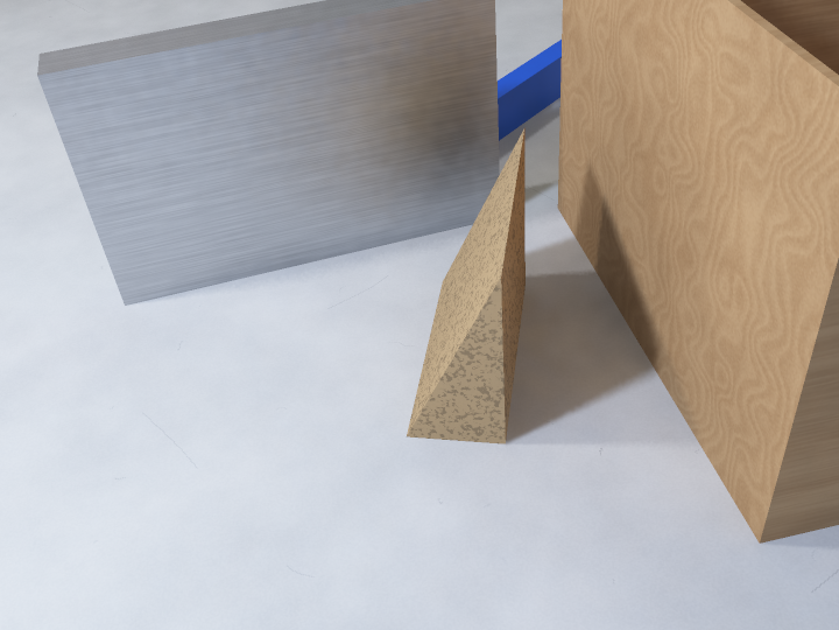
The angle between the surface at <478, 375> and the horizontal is 90 degrees.
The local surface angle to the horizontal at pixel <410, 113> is 90 degrees.
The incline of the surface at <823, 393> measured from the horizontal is 90 degrees.
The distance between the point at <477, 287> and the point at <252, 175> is 12 cm.
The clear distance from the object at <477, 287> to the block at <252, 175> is 4 cm.
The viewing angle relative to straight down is 50 degrees.
